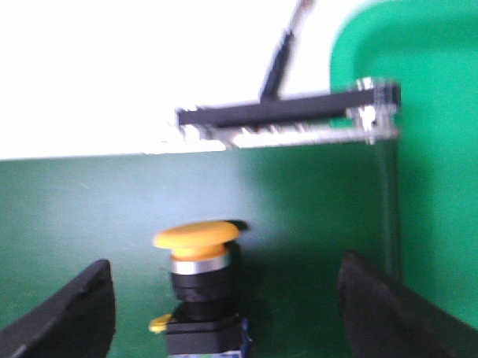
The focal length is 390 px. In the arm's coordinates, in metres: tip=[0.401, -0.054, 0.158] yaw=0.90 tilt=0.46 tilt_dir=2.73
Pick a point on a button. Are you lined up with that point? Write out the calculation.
Button: pixel (202, 303)
Spot straight below the gripper: (250, 256)
Offset right in the picture ≈ -0.021 m
Offset up in the picture ≈ -0.018 m
Picture right, in the arm's axes = (cos(yaw), sin(yaw)) = (cos(0.90), sin(0.90)) = (0.622, 0.783)
Picture up, in the arm's axes = (-sin(yaw), cos(yaw)) = (-0.783, 0.622)
Move = offset right · picture right + offset up · picture up = -0.021 · (0.622, 0.783) + (-0.018) · (-0.783, 0.622) = (0.001, -0.028) m
Goal = tip + move = (0.401, -0.054) + (0.001, -0.028) = (0.402, -0.082) m
Distance to move = √(0.001² + (-0.028)²) = 0.028 m
Lined up (within 0.02 m)? 0.028 ≥ 0.02, so no
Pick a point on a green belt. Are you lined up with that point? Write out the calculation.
Green belt: pixel (68, 212)
Spot straight below the gripper: (250, 256)
Offset right in the picture ≈ -0.093 m
Offset up in the picture ≈ 0.023 m
Picture right, in the arm's axes = (cos(yaw), sin(yaw)) = (cos(0.90), sin(0.90)) = (0.622, 0.783)
Picture up, in the arm's axes = (-sin(yaw), cos(yaw)) = (-0.783, 0.622)
Move = offset right · picture right + offset up · picture up = -0.093 · (0.622, 0.783) + 0.023 · (-0.783, 0.622) = (-0.076, -0.059) m
Goal = tip + move = (0.401, -0.054) + (-0.076, -0.059) = (0.325, -0.113) m
Distance to move = √((-0.076)² + (-0.059)²) = 0.096 m
Lined up (within 0.02 m)? 0.096 ≥ 0.02, so no
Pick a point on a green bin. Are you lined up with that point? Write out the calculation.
Green bin: pixel (431, 94)
Spot straight below the gripper: (250, 256)
Offset right in the picture ≈ 0.108 m
Offset up in the picture ≈ 0.091 m
Picture right, in the arm's axes = (cos(yaw), sin(yaw)) = (cos(0.90), sin(0.90)) = (0.622, 0.783)
Picture up, in the arm's axes = (-sin(yaw), cos(yaw)) = (-0.783, 0.622)
Move = offset right · picture right + offset up · picture up = 0.108 · (0.622, 0.783) + 0.091 · (-0.783, 0.622) = (-0.004, 0.141) m
Goal = tip + move = (0.401, -0.054) + (-0.004, 0.141) = (0.397, 0.087) m
Distance to move = √((-0.004)² + 0.141²) = 0.141 m
Lined up (within 0.02 m)? 0.141 ≥ 0.02, so no
